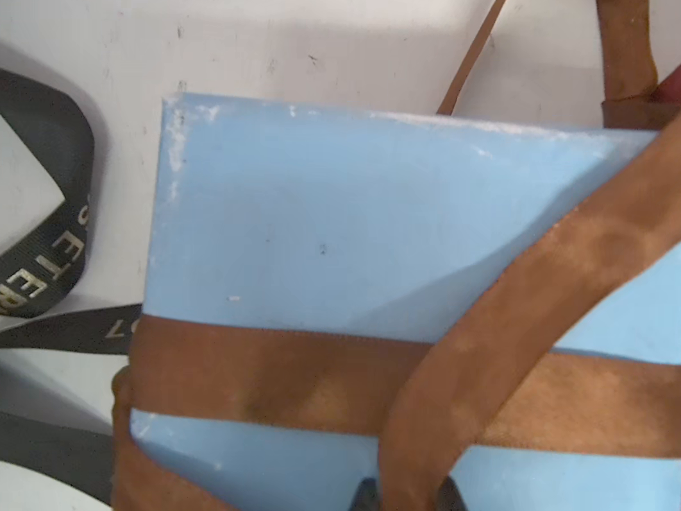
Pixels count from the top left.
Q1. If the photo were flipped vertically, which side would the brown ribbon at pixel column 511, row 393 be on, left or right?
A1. right

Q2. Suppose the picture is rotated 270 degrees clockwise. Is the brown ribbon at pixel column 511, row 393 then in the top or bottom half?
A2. top

